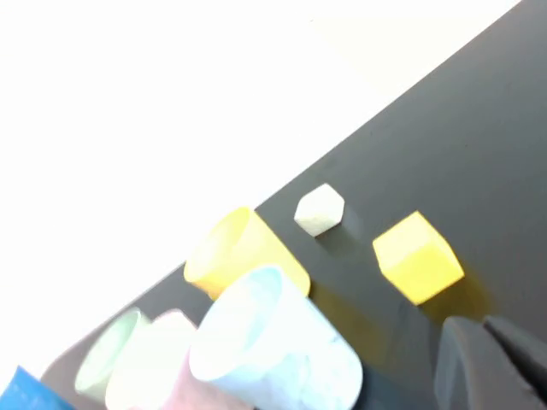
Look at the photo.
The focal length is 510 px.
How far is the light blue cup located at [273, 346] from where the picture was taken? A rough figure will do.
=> 10 inches
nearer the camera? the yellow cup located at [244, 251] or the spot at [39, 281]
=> the yellow cup located at [244, 251]
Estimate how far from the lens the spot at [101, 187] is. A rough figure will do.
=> 25 inches
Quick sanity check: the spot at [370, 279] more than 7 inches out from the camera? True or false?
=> true
